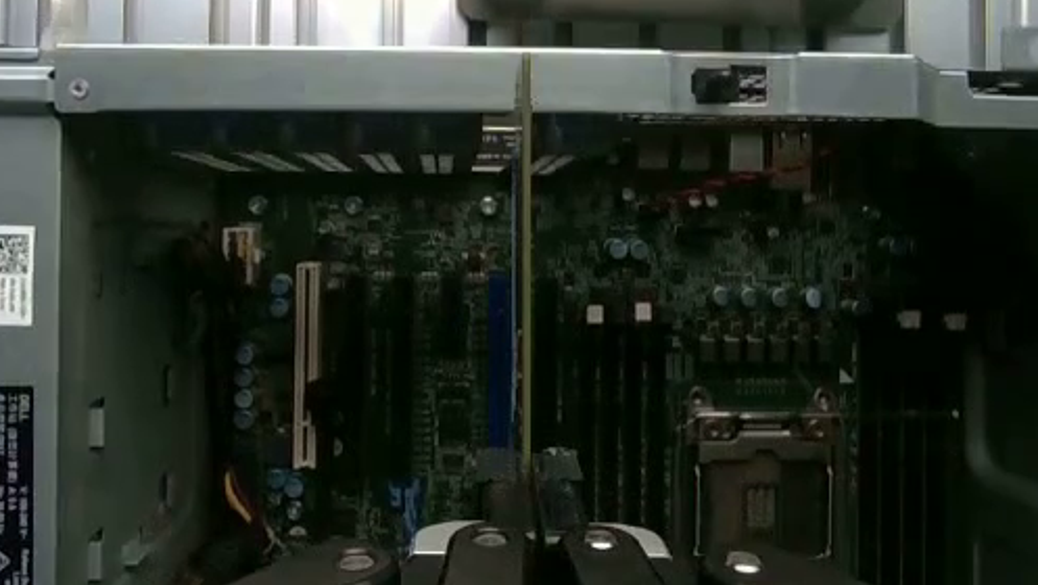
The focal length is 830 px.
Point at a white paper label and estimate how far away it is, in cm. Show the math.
Position in the image: (9, 245)
Edge pixels: (6, 325), (9, 227)
Size in pixels = √((9 − 6)² + (325 − 227)²) = 98 px
True size ≈ 2.5 cm
Depth = focal length × true size / size in pixels = 830 × 2.5 / 98 = 21.2 cm
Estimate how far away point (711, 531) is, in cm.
35.6
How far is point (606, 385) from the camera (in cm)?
35.8
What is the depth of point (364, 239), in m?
0.360
